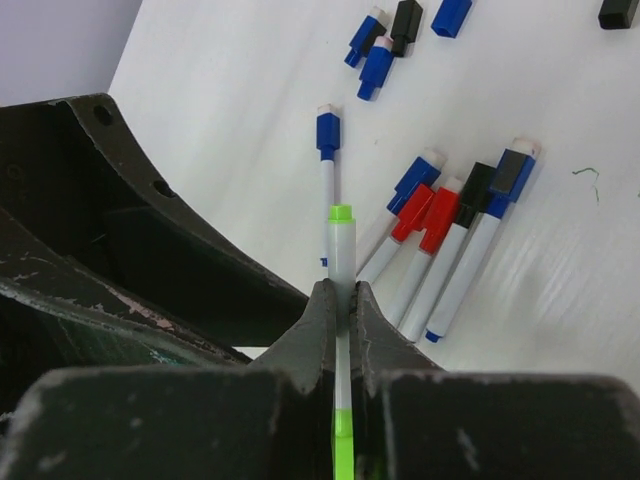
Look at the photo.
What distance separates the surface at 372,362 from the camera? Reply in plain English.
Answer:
The range from the camera to the surface at 372,362 is 7.9 centimetres.
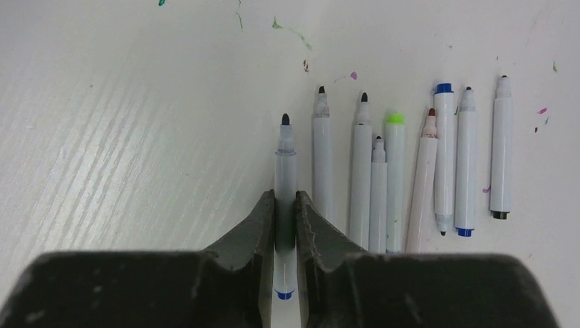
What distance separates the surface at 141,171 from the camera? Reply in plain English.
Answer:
The range from the camera to the surface at 141,171 is 13.9 centimetres.
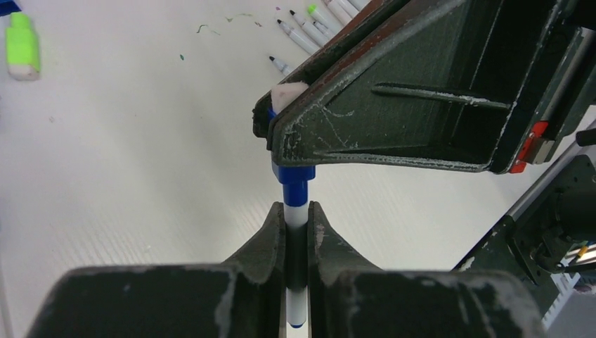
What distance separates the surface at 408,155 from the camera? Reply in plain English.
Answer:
The range from the camera to the surface at 408,155 is 10.5 centimetres.
